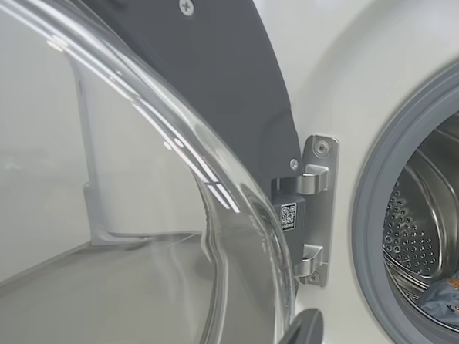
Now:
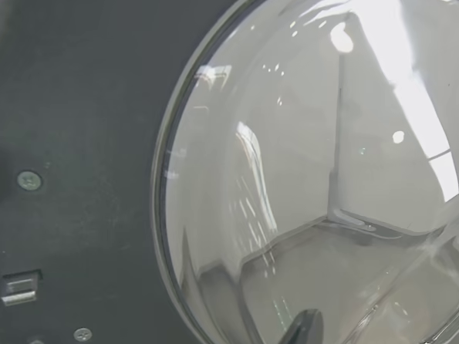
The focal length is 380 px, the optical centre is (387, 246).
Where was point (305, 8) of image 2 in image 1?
out of view
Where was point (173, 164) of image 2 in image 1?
out of view
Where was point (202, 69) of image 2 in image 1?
out of view
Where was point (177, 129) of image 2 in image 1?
out of view
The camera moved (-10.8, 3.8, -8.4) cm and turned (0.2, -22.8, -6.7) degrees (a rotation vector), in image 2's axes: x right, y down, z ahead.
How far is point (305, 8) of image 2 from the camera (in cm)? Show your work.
Same point in image 1: out of view, so can't triangulate
Depth ≈ 14.4 cm
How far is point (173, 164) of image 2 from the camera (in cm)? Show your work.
Same point in image 1: out of view, so can't triangulate
Depth ≈ 15.0 cm
